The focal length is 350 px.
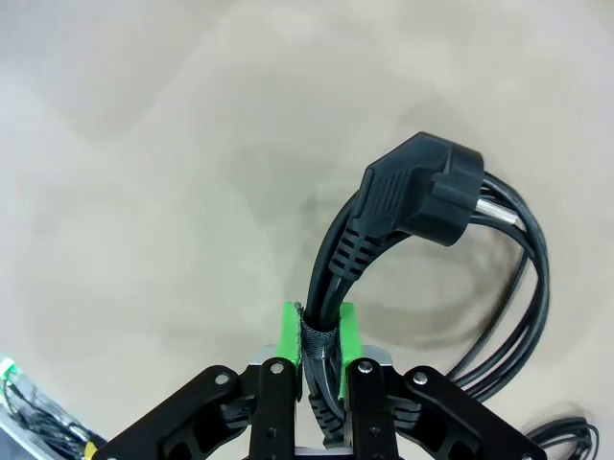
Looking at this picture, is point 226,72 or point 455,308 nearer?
point 226,72

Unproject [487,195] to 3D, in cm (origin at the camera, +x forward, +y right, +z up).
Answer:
(12.6, 7.2, 1.7)

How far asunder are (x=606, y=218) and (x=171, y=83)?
297 mm

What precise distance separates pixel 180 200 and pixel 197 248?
1.19 inches

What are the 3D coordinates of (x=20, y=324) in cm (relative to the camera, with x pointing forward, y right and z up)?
(23.3, -26.6, -7.9)

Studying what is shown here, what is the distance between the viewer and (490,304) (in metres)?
0.201

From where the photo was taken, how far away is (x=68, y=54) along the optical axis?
0.166 metres

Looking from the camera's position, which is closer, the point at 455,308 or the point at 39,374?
the point at 455,308

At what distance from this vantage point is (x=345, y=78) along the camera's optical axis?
16.9 cm

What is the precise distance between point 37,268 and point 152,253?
11.6cm

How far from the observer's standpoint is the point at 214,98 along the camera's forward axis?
6.87 inches

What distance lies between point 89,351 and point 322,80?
26.2cm

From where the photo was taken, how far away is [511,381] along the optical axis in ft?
0.724

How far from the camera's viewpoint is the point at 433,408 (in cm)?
8.8

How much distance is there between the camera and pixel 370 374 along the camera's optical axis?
98 millimetres

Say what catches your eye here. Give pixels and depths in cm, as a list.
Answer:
- binding wrap (321, 346): 13.8 cm
- plug (422, 192): 10.7 cm

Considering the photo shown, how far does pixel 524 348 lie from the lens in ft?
0.540

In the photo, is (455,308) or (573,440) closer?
(455,308)
